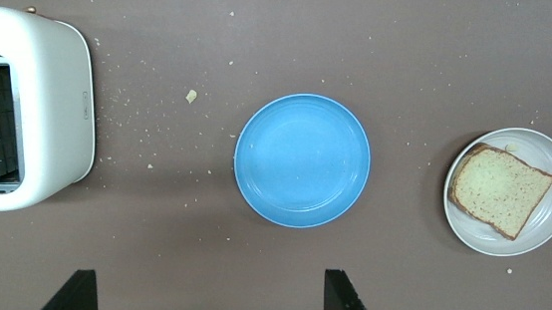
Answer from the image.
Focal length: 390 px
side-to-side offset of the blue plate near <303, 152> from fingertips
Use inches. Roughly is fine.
4 to the right

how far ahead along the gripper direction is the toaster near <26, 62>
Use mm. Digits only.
247

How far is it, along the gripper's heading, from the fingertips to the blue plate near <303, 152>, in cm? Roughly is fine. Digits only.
41

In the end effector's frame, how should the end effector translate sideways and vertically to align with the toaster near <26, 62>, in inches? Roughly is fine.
8 to the left / 4 up

